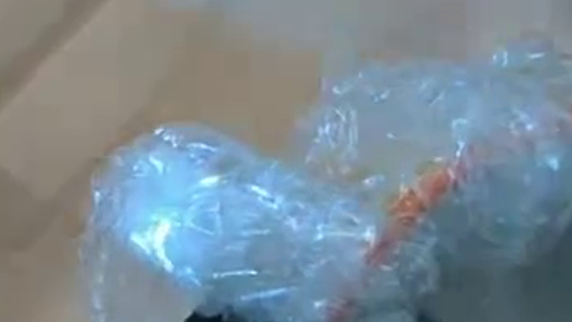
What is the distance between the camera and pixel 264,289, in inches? 2.9
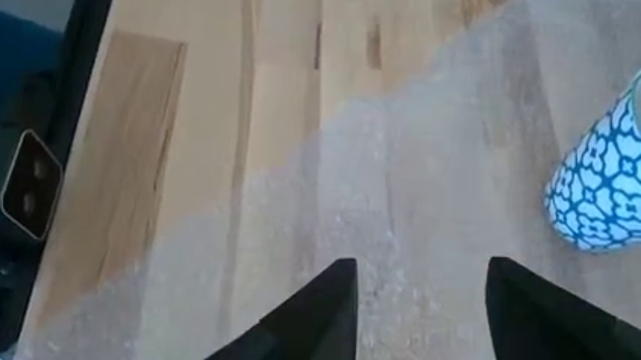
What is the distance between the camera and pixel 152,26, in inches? 13.6
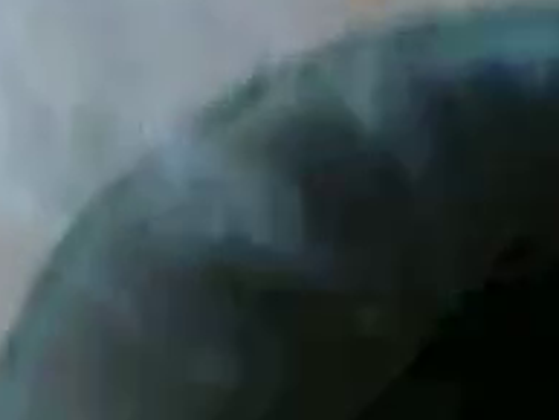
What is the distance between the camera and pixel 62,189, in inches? 7.1
